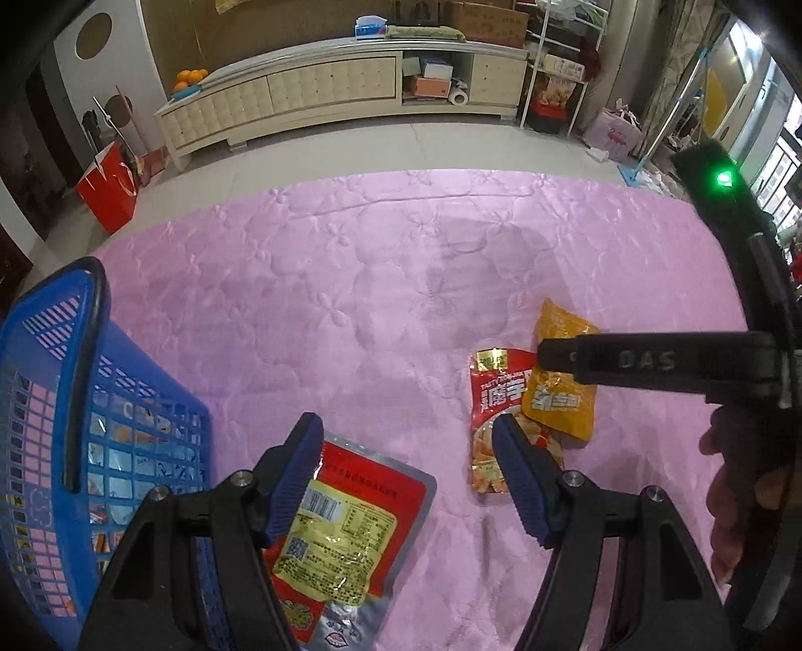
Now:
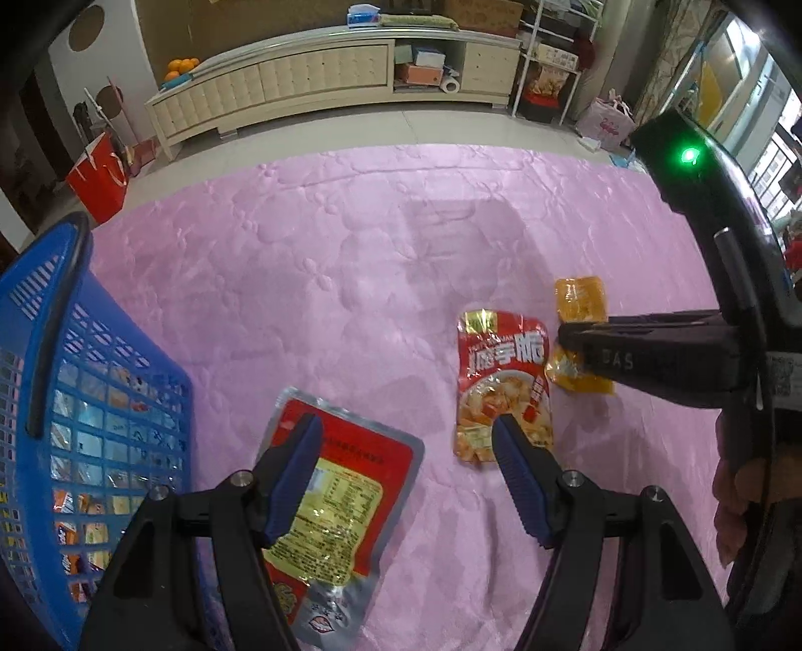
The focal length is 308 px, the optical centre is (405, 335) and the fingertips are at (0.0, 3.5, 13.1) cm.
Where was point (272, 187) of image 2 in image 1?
[284, 215]
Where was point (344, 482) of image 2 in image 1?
[360, 513]
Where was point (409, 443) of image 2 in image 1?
[422, 480]
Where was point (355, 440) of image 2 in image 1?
[371, 475]
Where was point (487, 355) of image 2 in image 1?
[499, 392]
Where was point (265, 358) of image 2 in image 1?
[282, 392]
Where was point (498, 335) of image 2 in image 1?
[509, 371]
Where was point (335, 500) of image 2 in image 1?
[352, 529]
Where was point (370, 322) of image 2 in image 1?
[384, 360]
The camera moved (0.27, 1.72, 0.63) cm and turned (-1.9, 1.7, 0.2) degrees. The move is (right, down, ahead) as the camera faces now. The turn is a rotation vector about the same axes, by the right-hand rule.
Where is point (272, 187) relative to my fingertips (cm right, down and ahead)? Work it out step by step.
Match in image 1: (284, 215)
Lens distortion: too large to triangulate
Depth by eye ~ 24.5 cm
Right of the camera ~ -12.5 cm
Down from the camera ~ -14.0 cm
Offset = (right, down, depth) - fingertips = (-12.5, -14.0, 24.5) - (0.0, 3.5, 13.1) = (-12.5, -17.5, 11.4) cm
Between the fingers? no
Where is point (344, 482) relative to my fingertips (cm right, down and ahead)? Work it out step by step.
Match in image 1: (360, 513)
Lens distortion: too large to triangulate
Depth by eye ~ 14.2 cm
Right of the camera ~ -3.1 cm
Down from the camera ~ 7.5 cm
Offset = (right, down, depth) - fingertips = (-3.1, 7.5, 14.2) - (0.0, 3.5, 13.1) = (-3.1, 4.0, 1.1) cm
Between the fingers? no
